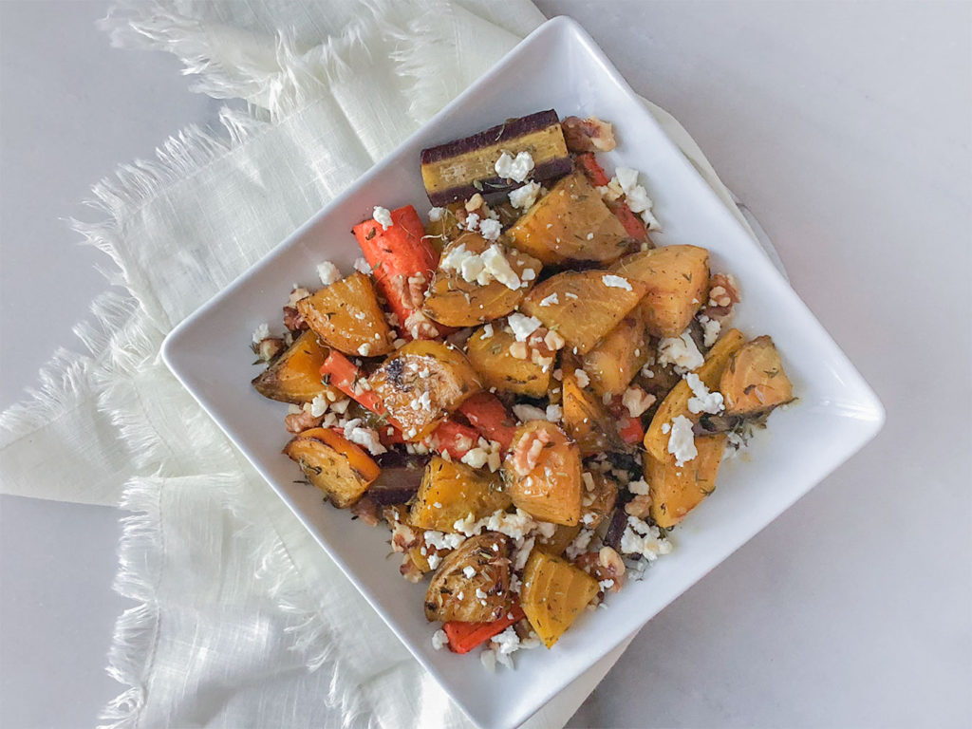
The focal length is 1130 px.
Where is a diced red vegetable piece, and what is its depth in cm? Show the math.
Pixel: (398, 258)
Endpoints: (392, 211), (409, 337)
Apparent size = √((409 − 392)² + (337 − 211)²) = 127 px
Physical size ≈ 4.6 cm
Distance from the camera = focal length × physical size / apparent size = 1130 × 4.6 / 127 = 40.9 cm
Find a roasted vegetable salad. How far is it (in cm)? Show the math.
Pixel: (517, 382)
Endpoints: (482, 658), (556, 114)
Apparent size = √((556 − 482)² + (658 − 114)²) = 549 px
Physical size ≈ 19.6 cm
Distance from the camera = focal length × physical size / apparent size = 1130 × 19.6 / 549 = 40.3 cm
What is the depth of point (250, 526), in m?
0.473
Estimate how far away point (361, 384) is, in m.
0.405
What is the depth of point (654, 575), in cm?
42.4
